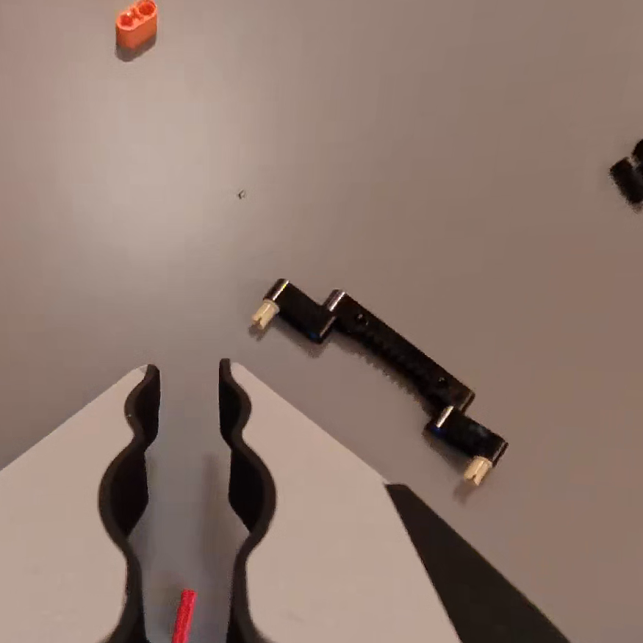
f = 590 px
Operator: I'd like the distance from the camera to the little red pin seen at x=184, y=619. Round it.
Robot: Somewhere near 15 cm.
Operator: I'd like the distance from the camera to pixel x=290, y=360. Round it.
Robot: Somewhere near 19 cm.
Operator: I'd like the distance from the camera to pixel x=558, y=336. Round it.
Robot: Somewhere near 22 cm.
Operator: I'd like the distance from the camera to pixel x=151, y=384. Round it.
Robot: Somewhere near 12 cm.
